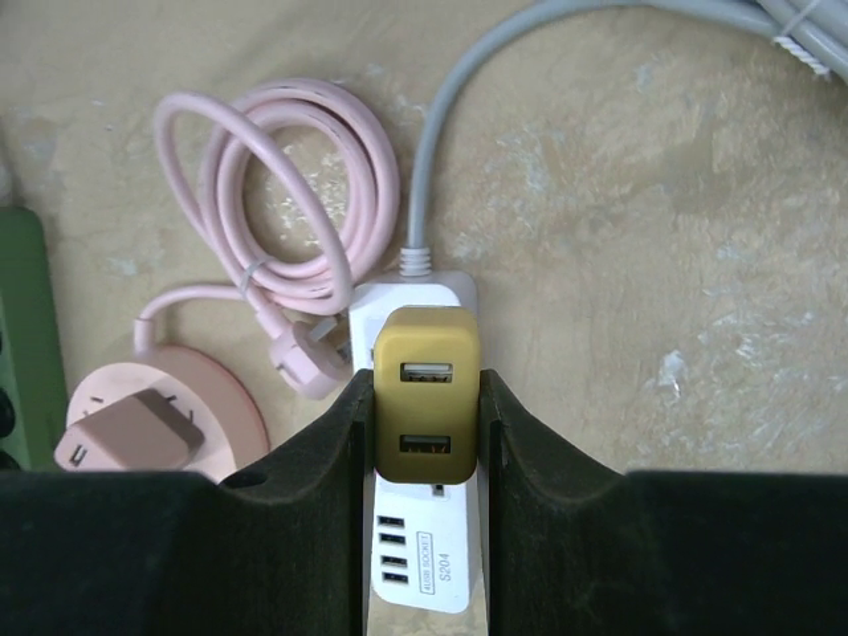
Considering only the image's vertical axis, the way the white power strip at pixel column 425, row 546 lies from the yellow plug at pixel column 428, row 345 is down.
the white power strip at pixel column 425, row 546 is the destination; in depth from the camera, the yellow plug at pixel column 428, row 345 goes farther
If the robot picked up the green power strip at pixel column 33, row 391, it would carry it to the white power strip at pixel column 425, row 546 by moving it to the right in the frame.
